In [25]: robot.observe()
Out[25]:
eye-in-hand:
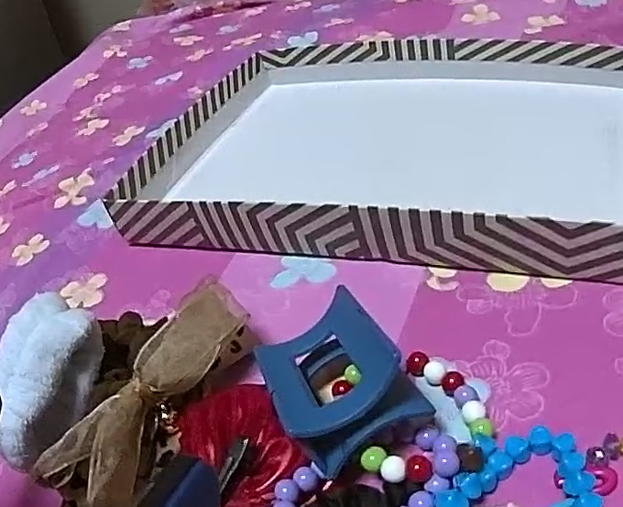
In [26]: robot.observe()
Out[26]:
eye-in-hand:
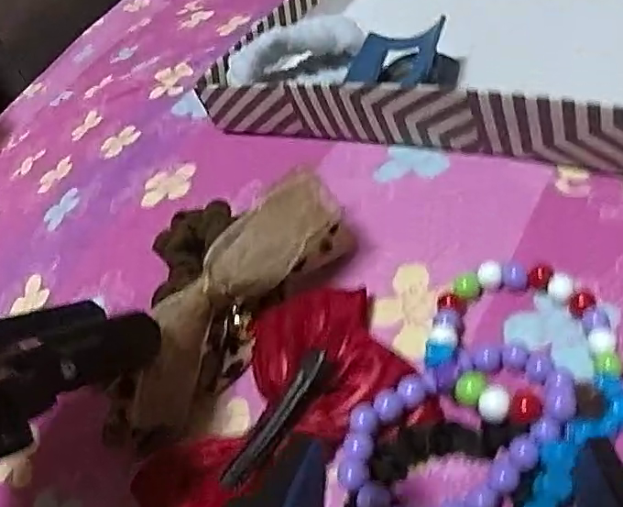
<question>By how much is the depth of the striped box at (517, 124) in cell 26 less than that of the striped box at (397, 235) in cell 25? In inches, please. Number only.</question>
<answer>2.2</answer>
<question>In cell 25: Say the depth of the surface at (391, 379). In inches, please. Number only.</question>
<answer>7.1</answer>
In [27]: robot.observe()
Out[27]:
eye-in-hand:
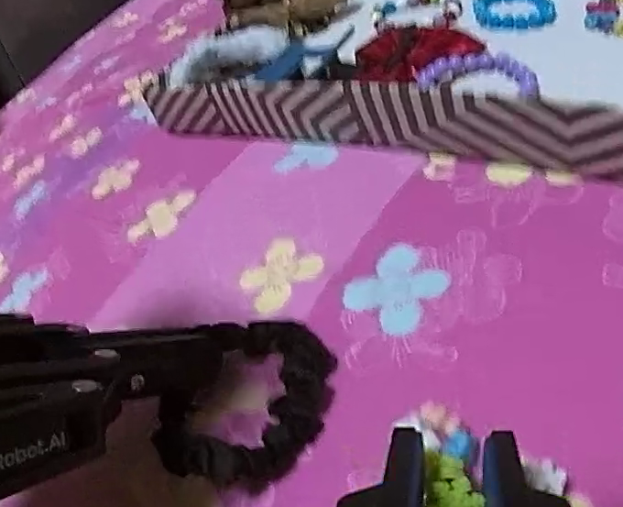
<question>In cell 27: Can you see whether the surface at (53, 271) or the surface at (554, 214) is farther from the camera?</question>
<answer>surface at (53, 271)</answer>
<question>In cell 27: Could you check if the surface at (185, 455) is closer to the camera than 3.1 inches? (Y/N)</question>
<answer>N</answer>
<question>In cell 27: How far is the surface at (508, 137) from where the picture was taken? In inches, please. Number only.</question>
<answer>8.5</answer>
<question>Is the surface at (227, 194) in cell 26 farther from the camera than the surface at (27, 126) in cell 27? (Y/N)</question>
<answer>N</answer>
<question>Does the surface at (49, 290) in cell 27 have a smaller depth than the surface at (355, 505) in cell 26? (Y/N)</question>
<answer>N</answer>
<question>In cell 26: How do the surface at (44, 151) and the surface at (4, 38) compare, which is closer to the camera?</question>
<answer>surface at (44, 151)</answer>
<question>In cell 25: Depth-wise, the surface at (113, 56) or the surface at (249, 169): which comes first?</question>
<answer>surface at (249, 169)</answer>
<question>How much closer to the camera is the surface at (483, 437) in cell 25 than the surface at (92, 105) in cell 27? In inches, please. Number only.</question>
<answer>13.4</answer>
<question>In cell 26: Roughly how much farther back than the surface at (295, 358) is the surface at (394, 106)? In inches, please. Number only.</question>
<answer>2.3</answer>
